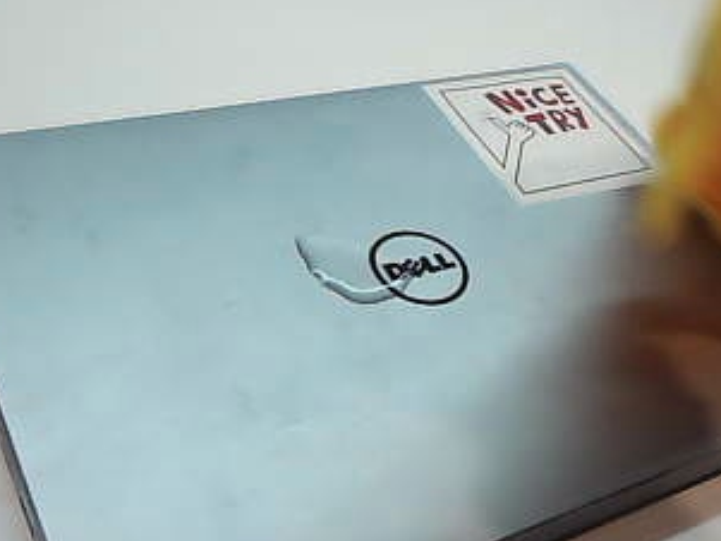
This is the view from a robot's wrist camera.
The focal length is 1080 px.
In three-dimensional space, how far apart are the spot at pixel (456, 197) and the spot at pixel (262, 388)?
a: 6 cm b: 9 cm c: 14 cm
c
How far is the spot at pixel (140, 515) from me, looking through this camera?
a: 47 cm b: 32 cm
b
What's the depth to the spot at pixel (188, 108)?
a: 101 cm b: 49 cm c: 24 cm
b
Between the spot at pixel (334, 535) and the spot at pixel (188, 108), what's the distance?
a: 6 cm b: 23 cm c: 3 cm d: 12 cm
b
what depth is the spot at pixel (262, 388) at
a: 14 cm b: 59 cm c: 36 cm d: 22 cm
c
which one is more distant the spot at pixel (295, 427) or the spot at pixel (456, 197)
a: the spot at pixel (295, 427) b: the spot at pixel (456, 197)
b
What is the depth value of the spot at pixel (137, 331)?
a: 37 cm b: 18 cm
a
